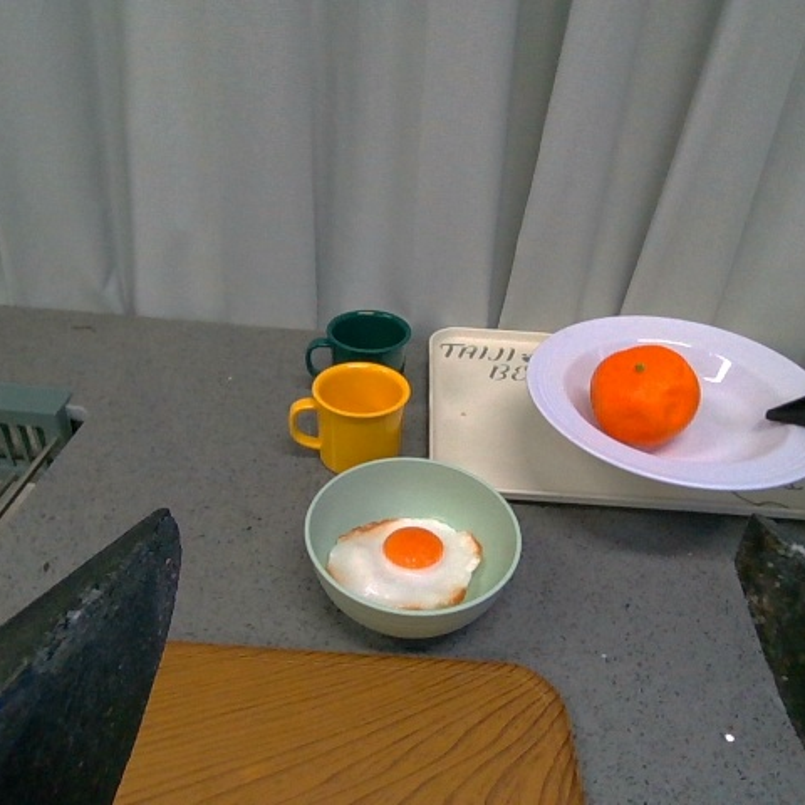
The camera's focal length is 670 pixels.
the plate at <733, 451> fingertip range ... 44.9 centimetres
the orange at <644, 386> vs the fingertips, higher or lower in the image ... higher
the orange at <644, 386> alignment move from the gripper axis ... right 17.6 centimetres; down 16.1 centimetres
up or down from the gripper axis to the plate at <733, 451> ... down
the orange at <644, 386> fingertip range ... 42.6 centimetres
